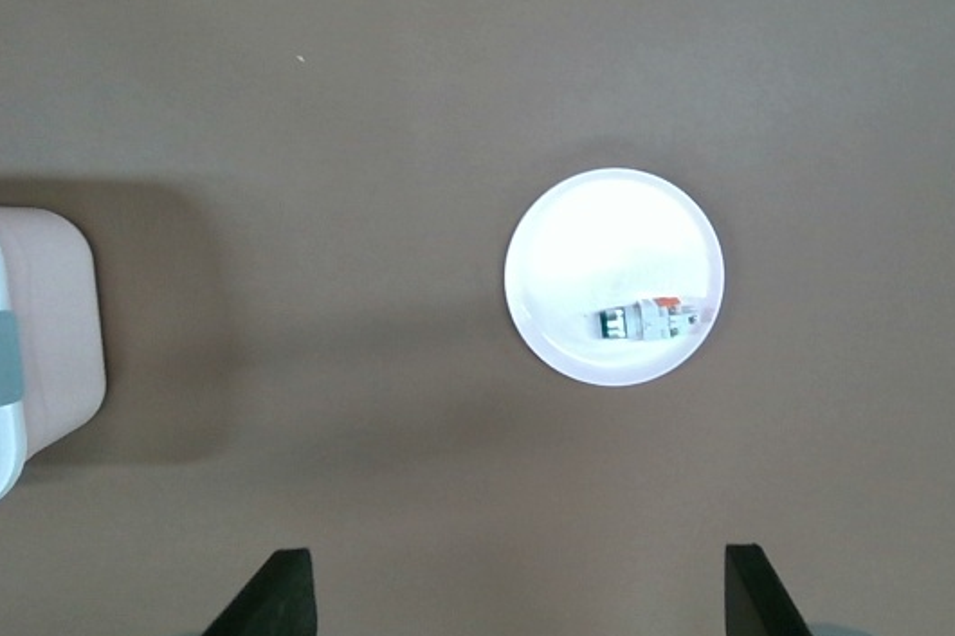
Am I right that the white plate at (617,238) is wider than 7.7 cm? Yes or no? Yes.
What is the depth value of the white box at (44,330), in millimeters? 525 mm.
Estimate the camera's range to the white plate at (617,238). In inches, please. 23.5 in.
